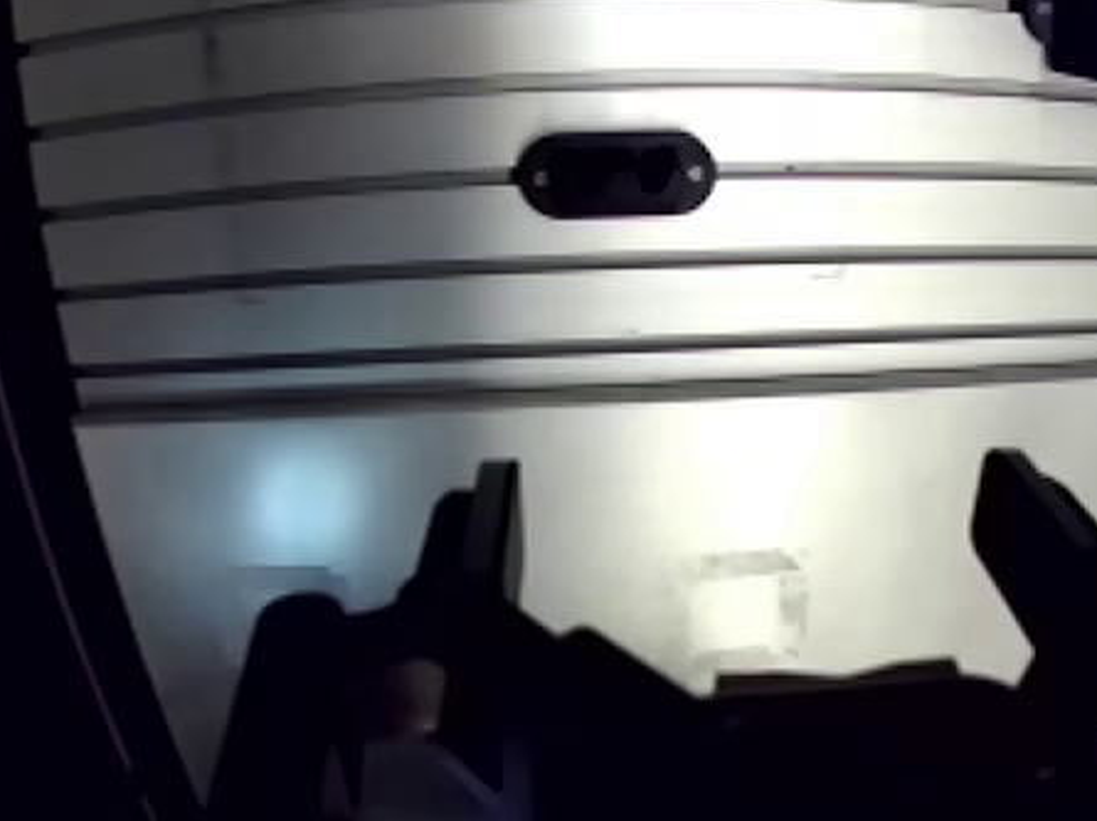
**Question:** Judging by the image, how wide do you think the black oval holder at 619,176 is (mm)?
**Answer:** Just about 45 mm.

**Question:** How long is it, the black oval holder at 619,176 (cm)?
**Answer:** 10.8 cm, roughly.

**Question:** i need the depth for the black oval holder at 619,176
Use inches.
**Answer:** It's about 18.9 in away.

